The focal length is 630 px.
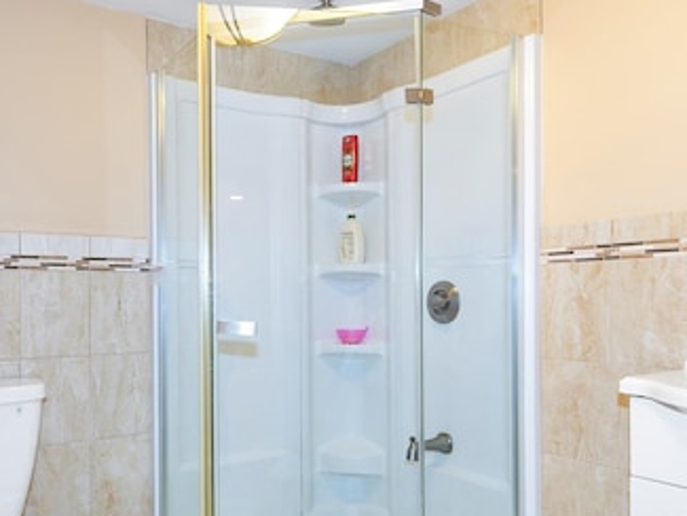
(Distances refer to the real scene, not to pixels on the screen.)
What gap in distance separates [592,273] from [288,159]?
1143 millimetres

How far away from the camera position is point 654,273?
1826 mm

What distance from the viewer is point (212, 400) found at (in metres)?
1.98

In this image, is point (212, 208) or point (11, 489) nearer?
point (11, 489)

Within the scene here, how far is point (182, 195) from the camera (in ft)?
6.95

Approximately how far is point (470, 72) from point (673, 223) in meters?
0.82

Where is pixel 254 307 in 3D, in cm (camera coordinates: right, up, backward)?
(-34, -19, -231)

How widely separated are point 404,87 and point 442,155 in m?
0.28

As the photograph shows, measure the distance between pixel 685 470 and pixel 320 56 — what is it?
163cm

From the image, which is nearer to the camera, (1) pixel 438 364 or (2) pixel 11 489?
(2) pixel 11 489

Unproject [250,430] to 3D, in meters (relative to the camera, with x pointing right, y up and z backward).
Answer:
(-0.35, -0.64, -2.28)

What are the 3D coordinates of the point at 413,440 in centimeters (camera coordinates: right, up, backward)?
(23, -63, -217)

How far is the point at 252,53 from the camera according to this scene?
2103 millimetres

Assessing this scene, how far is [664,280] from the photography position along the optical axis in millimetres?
1804

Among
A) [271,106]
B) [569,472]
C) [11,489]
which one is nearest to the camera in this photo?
[11,489]

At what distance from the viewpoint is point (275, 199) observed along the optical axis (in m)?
2.43

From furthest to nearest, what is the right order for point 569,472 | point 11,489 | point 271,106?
point 271,106, point 569,472, point 11,489

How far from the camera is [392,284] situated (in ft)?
7.65

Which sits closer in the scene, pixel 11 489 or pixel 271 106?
pixel 11 489

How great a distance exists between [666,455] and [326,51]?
156 centimetres

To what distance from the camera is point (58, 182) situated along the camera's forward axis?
81.8 inches

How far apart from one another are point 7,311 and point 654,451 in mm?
1845

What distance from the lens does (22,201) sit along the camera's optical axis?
1998 millimetres
